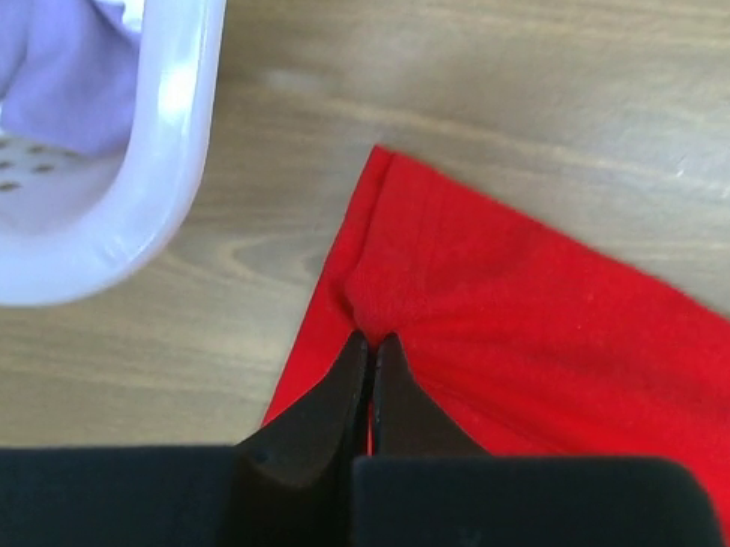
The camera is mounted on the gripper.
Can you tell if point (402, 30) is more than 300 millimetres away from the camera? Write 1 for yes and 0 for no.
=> 0
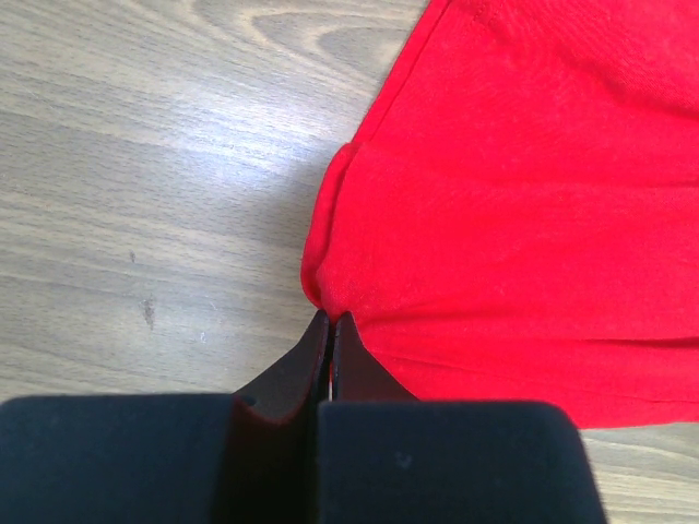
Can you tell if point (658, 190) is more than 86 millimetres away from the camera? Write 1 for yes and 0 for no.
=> 1
